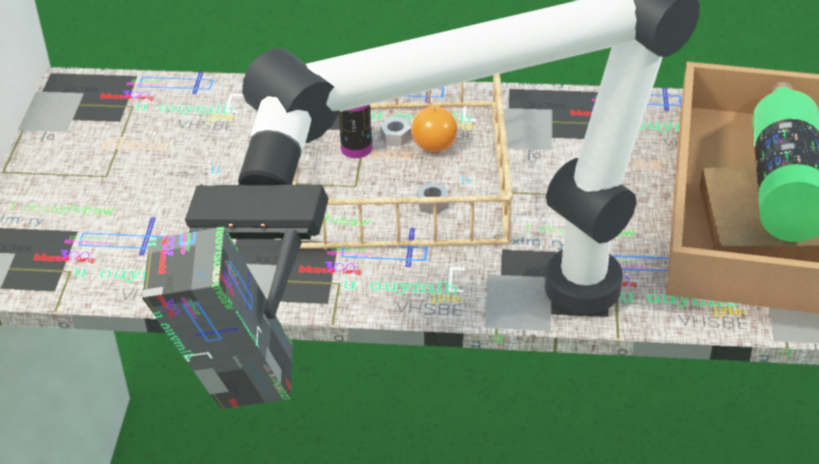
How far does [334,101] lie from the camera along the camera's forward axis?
142.9 centimetres

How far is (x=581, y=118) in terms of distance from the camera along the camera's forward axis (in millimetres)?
1972

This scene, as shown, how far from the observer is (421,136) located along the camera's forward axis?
1887mm

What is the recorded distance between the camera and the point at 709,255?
1648mm

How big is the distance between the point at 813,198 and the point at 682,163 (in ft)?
0.625

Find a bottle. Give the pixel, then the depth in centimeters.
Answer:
(787, 163), 167.9 centimeters

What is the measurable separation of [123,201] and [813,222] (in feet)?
2.975

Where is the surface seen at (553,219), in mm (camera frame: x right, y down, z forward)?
(192, -16, 1812)

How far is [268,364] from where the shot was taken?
4.227 feet

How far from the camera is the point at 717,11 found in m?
3.582

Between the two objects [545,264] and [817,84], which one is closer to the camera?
[545,264]

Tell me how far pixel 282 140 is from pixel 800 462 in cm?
148.8

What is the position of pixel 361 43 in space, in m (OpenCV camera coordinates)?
(-0.123, -0.487, 3.502)

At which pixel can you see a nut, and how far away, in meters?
[395, 131], 1.924 meters

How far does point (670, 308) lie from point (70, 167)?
33.55 inches

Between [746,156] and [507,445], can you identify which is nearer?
[746,156]

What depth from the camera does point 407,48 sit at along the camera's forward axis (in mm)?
1437

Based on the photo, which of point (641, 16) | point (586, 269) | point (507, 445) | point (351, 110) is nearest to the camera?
point (641, 16)

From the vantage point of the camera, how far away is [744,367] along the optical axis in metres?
2.663
